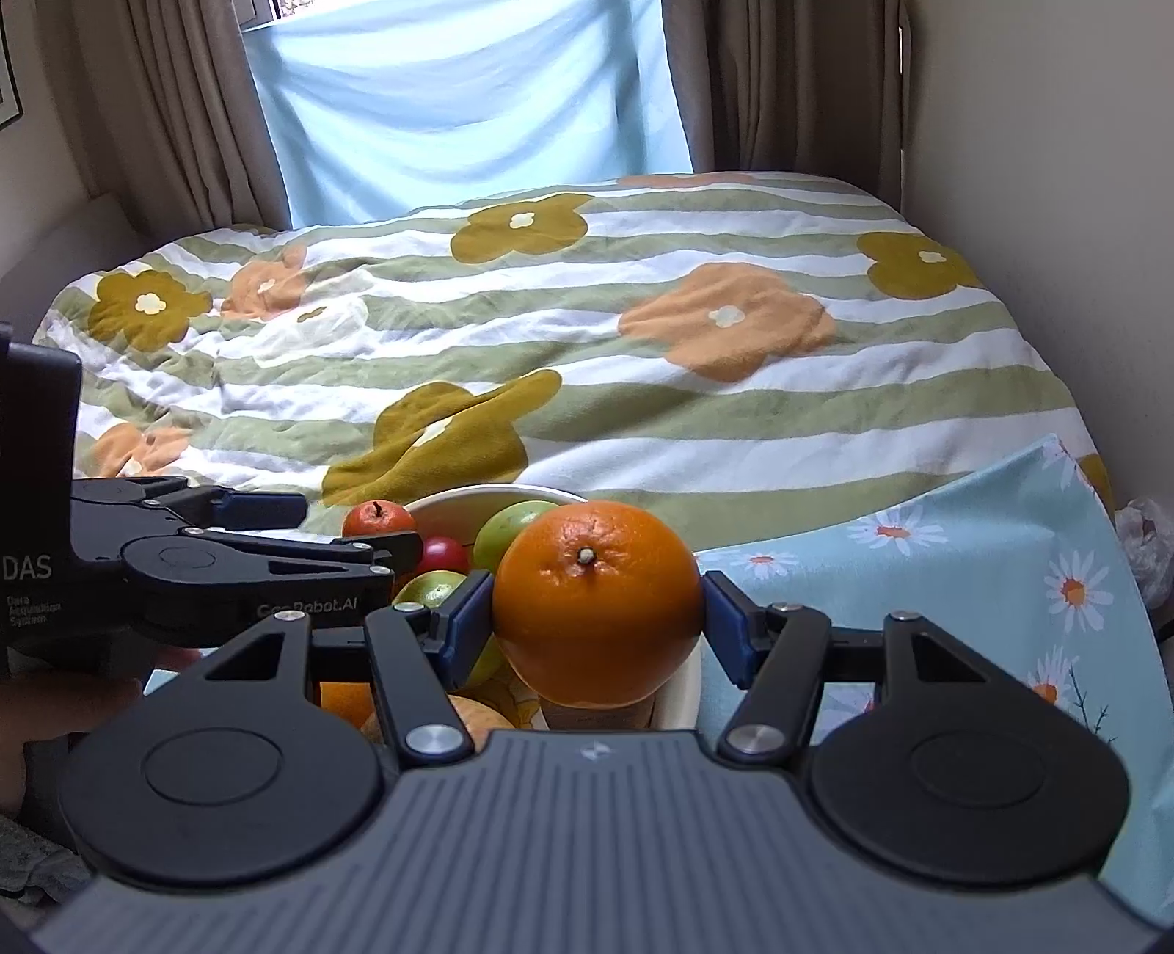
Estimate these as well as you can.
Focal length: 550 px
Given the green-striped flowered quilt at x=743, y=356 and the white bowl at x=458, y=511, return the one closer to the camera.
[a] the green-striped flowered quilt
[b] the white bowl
[b] the white bowl
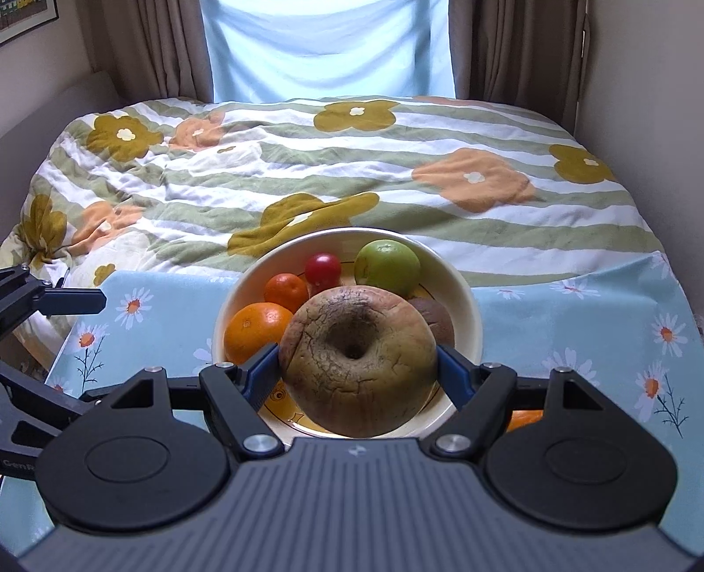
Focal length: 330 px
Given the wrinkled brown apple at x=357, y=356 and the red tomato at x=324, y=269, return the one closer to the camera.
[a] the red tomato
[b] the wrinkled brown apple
[b] the wrinkled brown apple
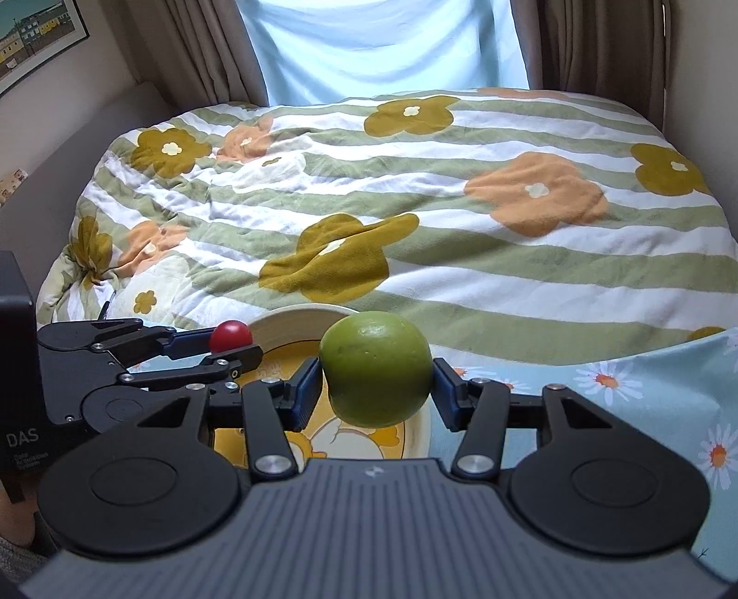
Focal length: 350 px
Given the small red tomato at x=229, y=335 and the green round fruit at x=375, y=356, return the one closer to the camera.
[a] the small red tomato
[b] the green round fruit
[b] the green round fruit
